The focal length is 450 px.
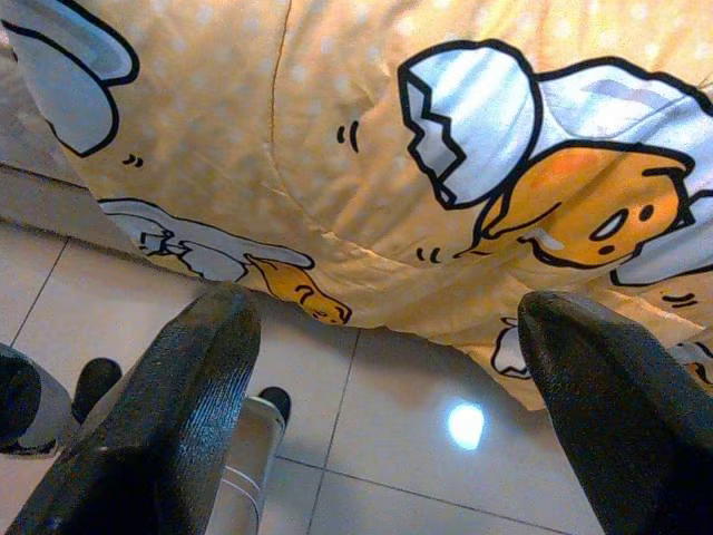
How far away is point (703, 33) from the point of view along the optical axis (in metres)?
0.283

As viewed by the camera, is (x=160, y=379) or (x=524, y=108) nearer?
(x=160, y=379)

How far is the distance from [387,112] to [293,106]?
0.216 feet

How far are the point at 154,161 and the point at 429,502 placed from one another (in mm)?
644

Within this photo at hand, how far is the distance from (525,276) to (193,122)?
0.308 metres

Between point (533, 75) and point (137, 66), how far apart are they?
0.877 ft

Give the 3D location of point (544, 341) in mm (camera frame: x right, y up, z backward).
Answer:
(40, -16, -95)

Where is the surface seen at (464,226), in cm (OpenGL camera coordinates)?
(8.7, 2.9, -35.5)

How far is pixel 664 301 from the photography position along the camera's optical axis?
383 millimetres

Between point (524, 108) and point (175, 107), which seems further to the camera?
point (175, 107)

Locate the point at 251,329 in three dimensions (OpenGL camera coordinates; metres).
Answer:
(-0.022, -0.014, -0.099)

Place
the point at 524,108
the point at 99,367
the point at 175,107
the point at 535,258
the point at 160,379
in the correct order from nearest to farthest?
the point at 160,379 < the point at 524,108 < the point at 175,107 < the point at 535,258 < the point at 99,367

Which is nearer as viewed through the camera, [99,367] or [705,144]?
[705,144]

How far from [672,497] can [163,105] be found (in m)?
0.362

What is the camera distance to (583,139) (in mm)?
297

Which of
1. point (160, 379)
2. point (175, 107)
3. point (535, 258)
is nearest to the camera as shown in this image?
point (160, 379)

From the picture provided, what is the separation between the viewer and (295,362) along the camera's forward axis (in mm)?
753

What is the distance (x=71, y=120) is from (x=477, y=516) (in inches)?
29.93

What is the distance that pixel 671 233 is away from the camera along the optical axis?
0.329m

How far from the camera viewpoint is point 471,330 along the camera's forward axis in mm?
531

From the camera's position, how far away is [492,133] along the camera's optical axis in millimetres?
298

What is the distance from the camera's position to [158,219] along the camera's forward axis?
481 millimetres

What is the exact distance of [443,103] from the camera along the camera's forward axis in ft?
0.961
